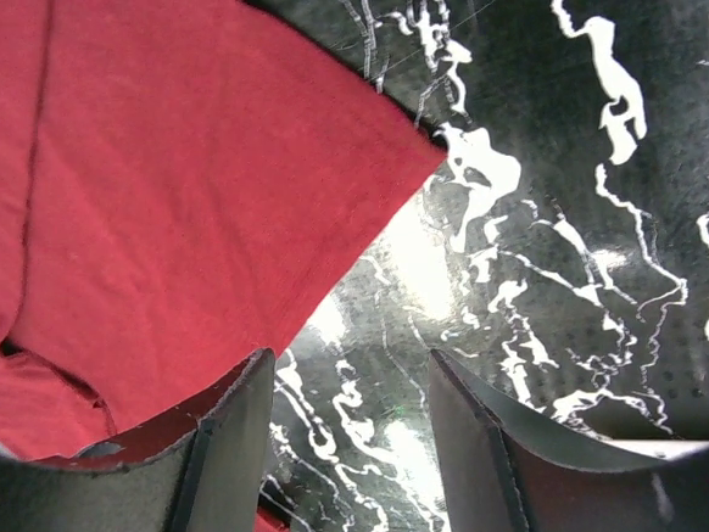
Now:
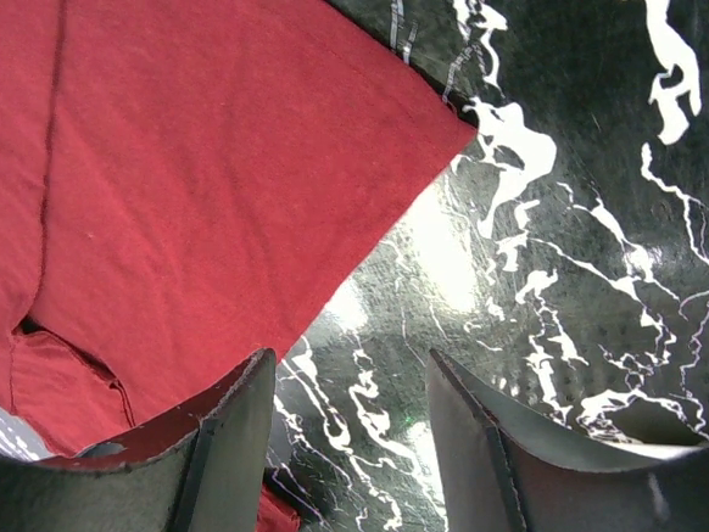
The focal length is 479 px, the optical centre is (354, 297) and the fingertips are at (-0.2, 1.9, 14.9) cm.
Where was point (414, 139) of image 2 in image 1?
[389, 162]
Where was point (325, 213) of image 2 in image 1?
[307, 231]
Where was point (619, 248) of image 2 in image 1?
[581, 259]
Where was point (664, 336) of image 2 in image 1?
[625, 338]
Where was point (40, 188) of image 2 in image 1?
[22, 211]
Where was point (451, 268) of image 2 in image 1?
[428, 280]
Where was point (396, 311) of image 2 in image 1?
[377, 322]
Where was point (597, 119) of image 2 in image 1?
[556, 143]
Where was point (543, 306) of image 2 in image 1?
[515, 313]
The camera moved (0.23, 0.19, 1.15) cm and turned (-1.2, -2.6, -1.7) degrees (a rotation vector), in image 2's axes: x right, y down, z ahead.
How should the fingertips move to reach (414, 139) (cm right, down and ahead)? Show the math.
Match in image 1: (389, 162)
Lens distortion: small, but the parallax is too slight for a reliable depth
Depth by eye ≈ 19.7 cm
Right of the camera = (x − centre x) × depth / focal length = (414 − 354) × 19.7 / 479 = 2.5 cm
Down from the camera = (y − centre y) × depth / focal length = (139 − 297) × 19.7 / 479 = -6.5 cm
From the fingertips = (right, down, depth) − fingertips = (2.5, -6.5, 19.7) − (-0.2, 1.9, 14.9) = (2.7, -8.4, 4.8) cm
Would the fingertips close on that exact spot? no
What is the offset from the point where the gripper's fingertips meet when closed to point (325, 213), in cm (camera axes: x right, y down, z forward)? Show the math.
Match in image 1: (307, 231)
Lens distortion: small
Without the rotation = (307, 231) rotated by (1.2, 2.6, 1.7) degrees = (331, 220)
Disparity in y = 220 − 213 = 7 px, too small to triangulate
Depth by eye ≈ 23.7 cm
Right of the camera = (x − centre x) × depth / focal length = (325 − 354) × 23.7 / 479 = -1.4 cm
Down from the camera = (y − centre y) × depth / focal length = (213 − 297) × 23.7 / 479 = -4.2 cm
From the fingertips = (right, down, depth) − fingertips = (-1.4, -4.2, 23.7) − (-0.2, 1.9, 14.9) = (-1.2, -6.1, 8.8) cm
Would the fingertips close on that exact spot? no
